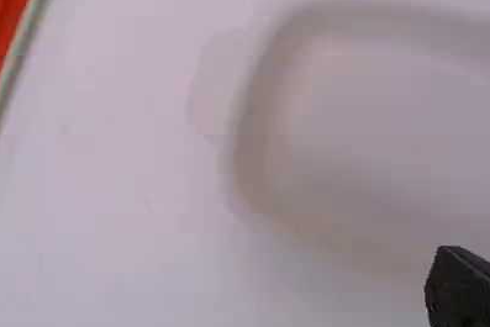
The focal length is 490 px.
(1) How far do the arm's fingertips sit from the white dish at (x=256, y=143)? Give it in millimeters. No need to be exact. Reply in plain English.
Solution: The Euclidean distance from the gripper fingertips to the white dish at (x=256, y=143) is 199 mm.
